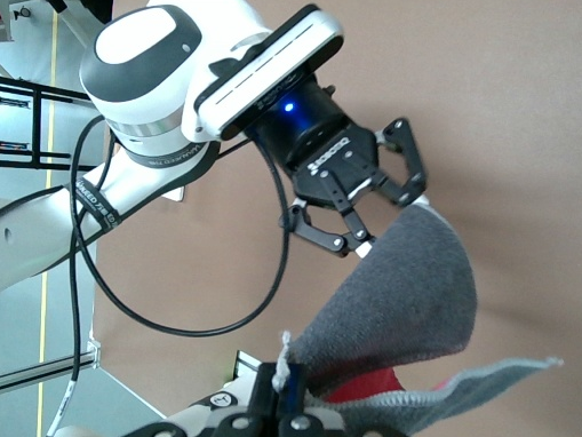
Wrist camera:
depth order point column 565, row 299 vs point column 169, row 342 - farther: point column 169, row 342
distance camera to point column 408, row 213: 26.5 cm
distance camera to point column 444, row 168: 64.9 cm
measured depth of point column 517, row 342: 59.0 cm
camera depth of point column 140, row 307: 117.3 cm
camera range to point column 87, row 356: 133.6 cm
point column 87, row 356 to point column 565, row 299 dist: 128.0 cm
